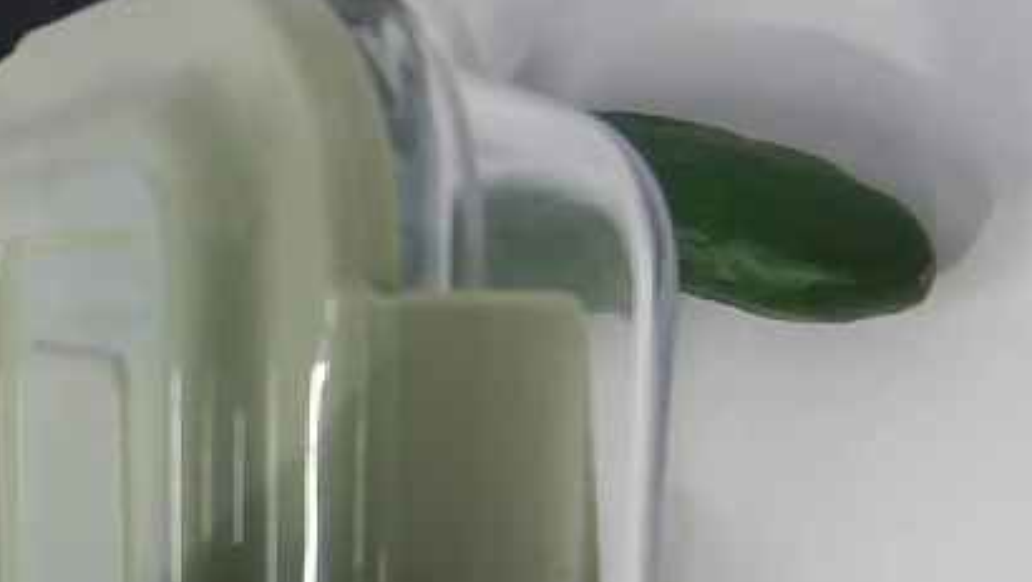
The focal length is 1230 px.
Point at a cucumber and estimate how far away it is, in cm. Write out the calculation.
Position in the image: (789, 238)
Edge pixels: (736, 305), (780, 147)
Size in pixels = √((780 - 736)² + (305 - 147)²) = 164 px
Physical size ≈ 3.6 cm
Distance = focal length · physical size / size in pixels = 1230 · 3.6 / 164 = 27.0 cm
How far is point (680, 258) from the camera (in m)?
0.281
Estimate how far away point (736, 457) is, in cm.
32.2
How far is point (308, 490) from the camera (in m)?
0.098
